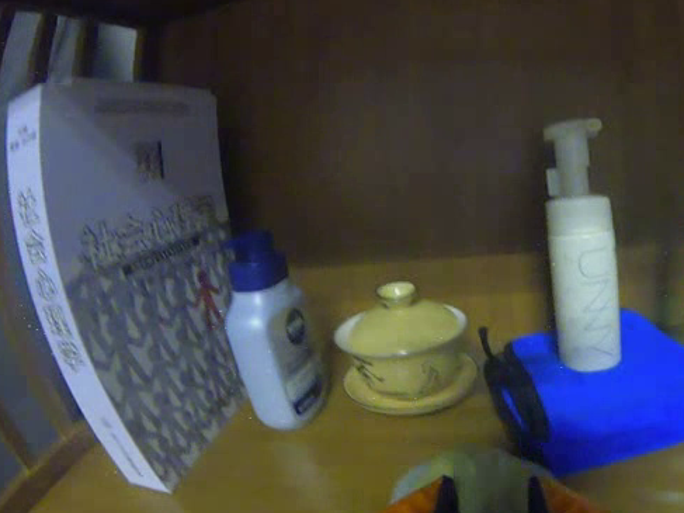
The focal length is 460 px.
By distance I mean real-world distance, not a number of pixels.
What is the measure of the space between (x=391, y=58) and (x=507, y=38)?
91mm

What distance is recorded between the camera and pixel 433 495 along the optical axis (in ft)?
0.39

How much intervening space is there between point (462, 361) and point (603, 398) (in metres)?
0.10

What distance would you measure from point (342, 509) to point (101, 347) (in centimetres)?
14.9

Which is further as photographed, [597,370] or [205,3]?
[205,3]

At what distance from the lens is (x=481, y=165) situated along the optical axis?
330mm

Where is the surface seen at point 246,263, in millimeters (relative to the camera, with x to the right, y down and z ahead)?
(-55, 4, 257)

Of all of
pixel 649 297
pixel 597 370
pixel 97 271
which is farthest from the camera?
pixel 649 297

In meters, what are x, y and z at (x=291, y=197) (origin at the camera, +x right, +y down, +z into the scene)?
(-0.043, -0.055, 0.375)

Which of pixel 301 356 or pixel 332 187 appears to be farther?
pixel 332 187

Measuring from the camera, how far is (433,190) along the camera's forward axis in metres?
0.34

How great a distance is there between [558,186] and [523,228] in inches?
2.82

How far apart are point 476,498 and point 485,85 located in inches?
12.33

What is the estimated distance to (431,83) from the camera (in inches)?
12.82

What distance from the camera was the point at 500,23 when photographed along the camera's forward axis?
0.30 metres

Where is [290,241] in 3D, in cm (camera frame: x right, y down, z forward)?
(-4.4, -1.5, 38.4)

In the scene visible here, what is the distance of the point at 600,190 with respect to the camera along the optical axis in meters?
0.31

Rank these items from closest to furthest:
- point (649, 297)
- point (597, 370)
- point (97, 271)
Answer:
point (97, 271) → point (597, 370) → point (649, 297)

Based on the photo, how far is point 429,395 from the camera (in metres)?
0.26

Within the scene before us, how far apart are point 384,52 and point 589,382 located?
1.017 ft

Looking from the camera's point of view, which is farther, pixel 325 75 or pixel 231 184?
pixel 231 184

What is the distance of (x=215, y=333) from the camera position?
0.31 meters

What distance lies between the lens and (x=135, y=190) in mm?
244
